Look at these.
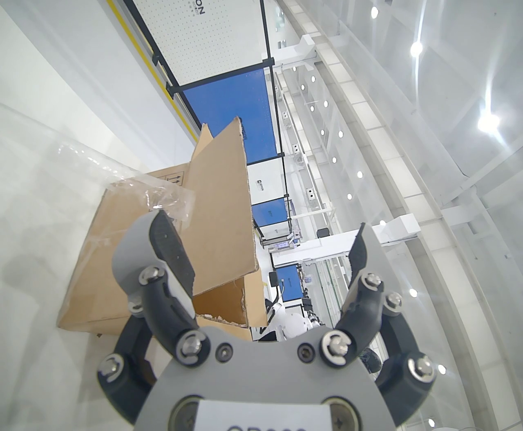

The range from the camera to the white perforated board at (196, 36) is 1.68 m.
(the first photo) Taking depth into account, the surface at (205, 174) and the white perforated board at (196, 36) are 2.17 m apart.
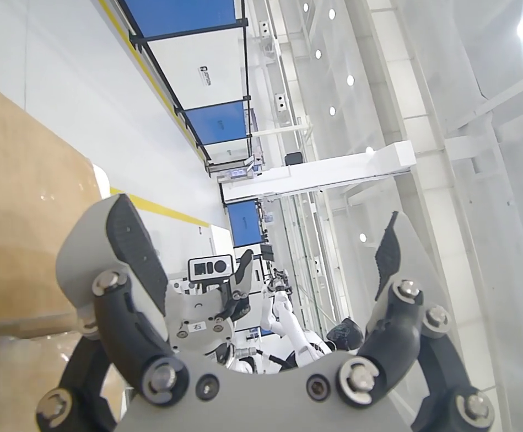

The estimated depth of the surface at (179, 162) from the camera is 3.62 m.
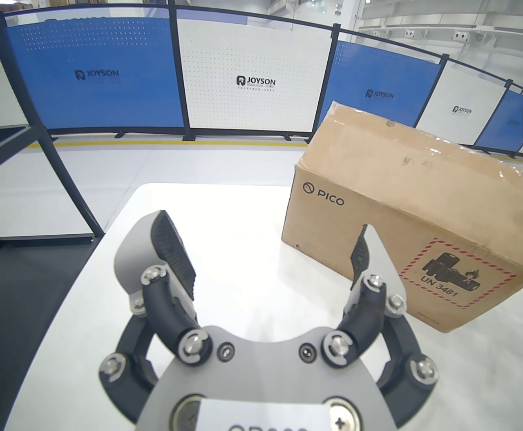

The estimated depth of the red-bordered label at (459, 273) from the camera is 0.22 m.
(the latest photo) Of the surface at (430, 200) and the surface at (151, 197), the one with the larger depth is the surface at (151, 197).
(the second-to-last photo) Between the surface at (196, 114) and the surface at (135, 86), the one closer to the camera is the surface at (135, 86).
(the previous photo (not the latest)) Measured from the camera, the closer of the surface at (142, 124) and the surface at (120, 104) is the surface at (120, 104).
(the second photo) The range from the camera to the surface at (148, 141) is 2.57 m.
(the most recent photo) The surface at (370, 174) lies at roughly 0.26 m from the camera.
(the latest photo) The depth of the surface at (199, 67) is 1.79 m.
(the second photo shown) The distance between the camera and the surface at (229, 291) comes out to 0.29 m.
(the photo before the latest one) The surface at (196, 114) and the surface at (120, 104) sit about 1.96 m from each other.
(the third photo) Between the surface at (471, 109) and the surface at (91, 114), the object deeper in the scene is the surface at (471, 109).
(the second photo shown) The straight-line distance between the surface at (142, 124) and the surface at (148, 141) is 0.18 m.
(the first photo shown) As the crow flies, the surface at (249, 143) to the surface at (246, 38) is 1.29 m.
